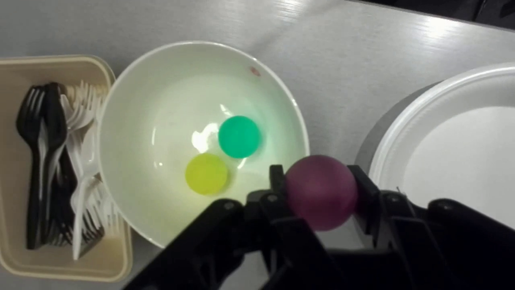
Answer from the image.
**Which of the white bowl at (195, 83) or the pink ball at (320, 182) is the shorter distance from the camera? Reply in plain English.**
It's the pink ball.

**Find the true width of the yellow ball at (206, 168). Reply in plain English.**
Somewhere near 4.0 cm.

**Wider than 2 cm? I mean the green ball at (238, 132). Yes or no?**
Yes

